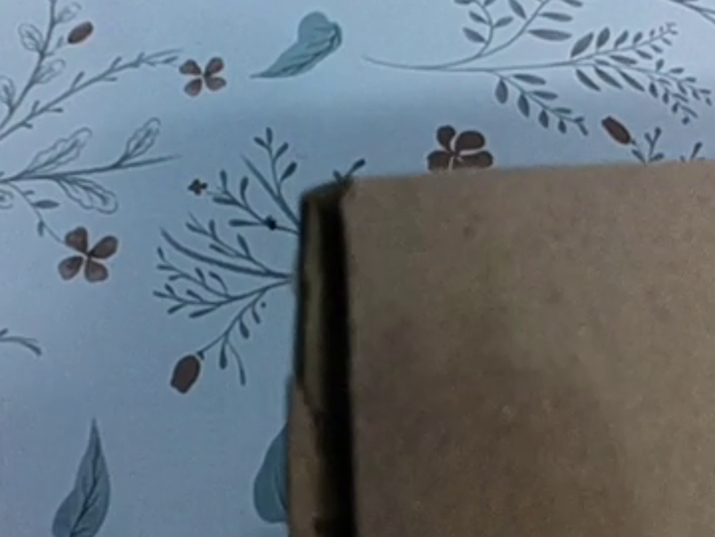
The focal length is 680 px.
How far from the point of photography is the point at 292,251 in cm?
15.3

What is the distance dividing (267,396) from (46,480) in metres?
0.052

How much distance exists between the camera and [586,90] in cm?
17.9

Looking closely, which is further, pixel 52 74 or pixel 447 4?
pixel 447 4

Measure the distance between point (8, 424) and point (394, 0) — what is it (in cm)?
14.8

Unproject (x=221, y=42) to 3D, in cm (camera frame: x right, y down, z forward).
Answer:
(-3.6, -5.9, 17.0)

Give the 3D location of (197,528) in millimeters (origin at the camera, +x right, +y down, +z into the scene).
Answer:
(-33, 54, 131)

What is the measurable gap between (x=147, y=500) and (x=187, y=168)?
0.251ft

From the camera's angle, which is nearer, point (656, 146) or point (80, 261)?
point (80, 261)

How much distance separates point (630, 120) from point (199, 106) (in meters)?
0.118

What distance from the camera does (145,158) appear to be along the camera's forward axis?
15.7 centimetres

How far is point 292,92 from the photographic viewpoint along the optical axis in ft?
0.548

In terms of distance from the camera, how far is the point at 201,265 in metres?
0.150

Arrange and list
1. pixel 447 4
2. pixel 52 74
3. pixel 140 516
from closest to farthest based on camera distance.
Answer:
pixel 140 516, pixel 52 74, pixel 447 4

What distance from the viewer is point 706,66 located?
0.190 metres

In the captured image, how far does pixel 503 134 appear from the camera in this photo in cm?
17.0

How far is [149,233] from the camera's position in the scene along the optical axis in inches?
5.93

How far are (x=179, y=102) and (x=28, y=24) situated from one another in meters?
0.054

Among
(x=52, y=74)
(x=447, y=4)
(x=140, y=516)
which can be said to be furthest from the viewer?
(x=447, y=4)

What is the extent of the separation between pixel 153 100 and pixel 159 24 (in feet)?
0.081

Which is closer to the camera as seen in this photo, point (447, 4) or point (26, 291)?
point (26, 291)

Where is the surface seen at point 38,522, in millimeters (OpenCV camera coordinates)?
(-68, 54, 127)

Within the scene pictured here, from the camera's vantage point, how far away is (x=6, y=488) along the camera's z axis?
0.128 meters
